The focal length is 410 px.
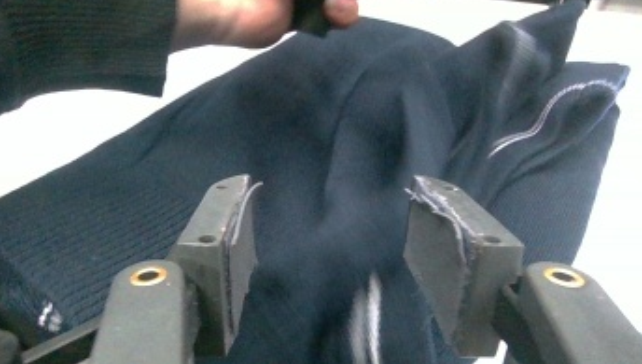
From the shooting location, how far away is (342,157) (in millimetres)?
223

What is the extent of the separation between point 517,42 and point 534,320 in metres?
0.243

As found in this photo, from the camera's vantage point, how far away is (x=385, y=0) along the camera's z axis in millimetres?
500

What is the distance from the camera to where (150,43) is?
13.9 centimetres

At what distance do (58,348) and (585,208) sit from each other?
0.224 meters

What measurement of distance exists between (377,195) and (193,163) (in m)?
0.103

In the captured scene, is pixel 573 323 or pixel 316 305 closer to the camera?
pixel 573 323

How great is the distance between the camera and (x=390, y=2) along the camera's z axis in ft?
1.623

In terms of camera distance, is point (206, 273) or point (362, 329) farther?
point (362, 329)

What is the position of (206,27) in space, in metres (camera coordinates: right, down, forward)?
(-0.044, -0.058, 0.153)

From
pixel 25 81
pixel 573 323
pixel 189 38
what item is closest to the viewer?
pixel 573 323

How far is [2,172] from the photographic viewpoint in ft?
0.829

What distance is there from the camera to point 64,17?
119 millimetres

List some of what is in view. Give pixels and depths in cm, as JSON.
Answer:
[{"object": "cloth", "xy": [323, 114], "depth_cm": 25.8}]

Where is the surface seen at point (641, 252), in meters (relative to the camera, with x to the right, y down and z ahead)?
(0.144, 0.032, 0.189)

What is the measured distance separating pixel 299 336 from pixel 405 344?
0.129 ft

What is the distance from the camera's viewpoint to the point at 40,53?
11.9 centimetres

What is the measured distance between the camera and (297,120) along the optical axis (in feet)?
0.834
